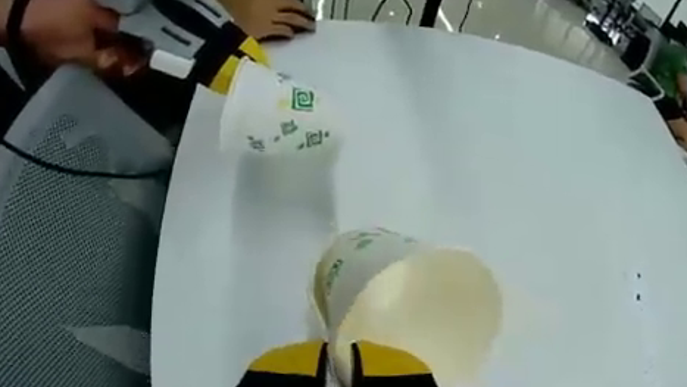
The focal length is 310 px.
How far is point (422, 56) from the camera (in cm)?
43.0
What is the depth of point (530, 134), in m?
0.37
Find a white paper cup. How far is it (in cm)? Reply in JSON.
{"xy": [274, 115], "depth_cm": 19.0}
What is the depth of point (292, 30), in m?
0.41
